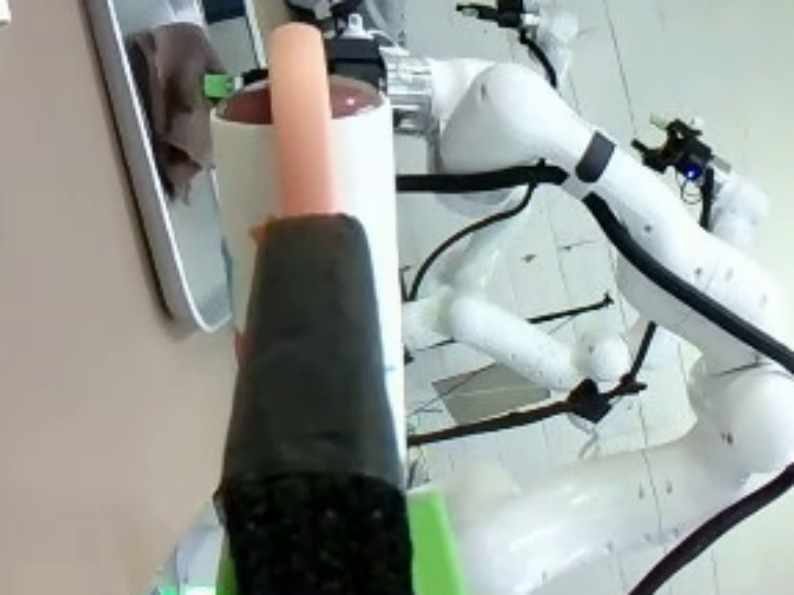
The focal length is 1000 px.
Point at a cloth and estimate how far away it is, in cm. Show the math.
Location: (170, 59)
Endpoints: (165, 27), (204, 168)
Span in the image = √((204 − 165)² + (168 − 27)²) = 146 px
Actual span ≈ 15.1 cm
Depth = focal length × actual span ÷ span in the image = 1000 × 15.1 ÷ 146 = 103.4 cm
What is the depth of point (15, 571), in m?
0.51
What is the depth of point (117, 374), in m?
0.72
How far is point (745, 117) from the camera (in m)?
3.72
